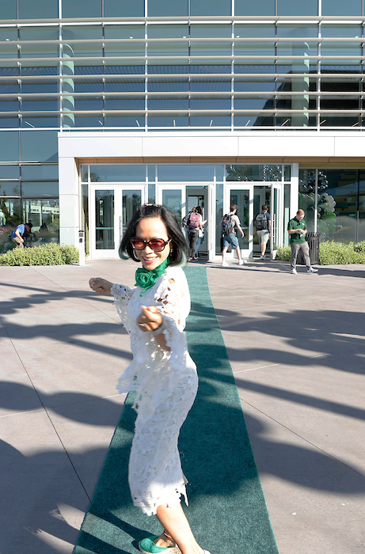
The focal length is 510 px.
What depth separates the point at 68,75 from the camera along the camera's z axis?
2081cm

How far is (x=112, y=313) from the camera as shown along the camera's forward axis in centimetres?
914

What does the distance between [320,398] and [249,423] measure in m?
0.93

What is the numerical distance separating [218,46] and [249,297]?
1396cm

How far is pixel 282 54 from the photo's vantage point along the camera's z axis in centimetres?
2058

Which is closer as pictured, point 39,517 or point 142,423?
point 142,423

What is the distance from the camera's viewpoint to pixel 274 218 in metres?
21.2

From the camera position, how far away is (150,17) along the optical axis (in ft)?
67.6

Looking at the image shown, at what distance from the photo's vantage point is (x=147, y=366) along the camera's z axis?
2445 millimetres

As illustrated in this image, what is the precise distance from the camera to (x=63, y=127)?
20918 mm

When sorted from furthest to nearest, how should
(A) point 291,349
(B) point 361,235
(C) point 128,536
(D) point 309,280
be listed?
(B) point 361,235 → (D) point 309,280 → (A) point 291,349 → (C) point 128,536

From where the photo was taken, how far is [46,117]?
21054 millimetres

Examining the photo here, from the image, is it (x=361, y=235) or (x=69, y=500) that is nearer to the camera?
(x=69, y=500)

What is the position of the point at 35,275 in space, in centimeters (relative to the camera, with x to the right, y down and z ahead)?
(-444, -6, 1555)

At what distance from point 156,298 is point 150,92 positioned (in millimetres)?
19959

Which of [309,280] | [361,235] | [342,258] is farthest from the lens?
[361,235]

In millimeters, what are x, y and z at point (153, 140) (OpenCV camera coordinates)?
(-1105, -5332, 20013)

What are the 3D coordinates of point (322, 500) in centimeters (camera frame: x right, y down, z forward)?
(88, 141, 322)

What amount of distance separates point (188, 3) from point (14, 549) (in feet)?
72.5

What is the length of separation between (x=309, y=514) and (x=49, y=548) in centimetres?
151

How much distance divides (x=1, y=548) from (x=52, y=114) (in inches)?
801

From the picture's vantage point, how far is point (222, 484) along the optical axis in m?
3.43

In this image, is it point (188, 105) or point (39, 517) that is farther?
point (188, 105)
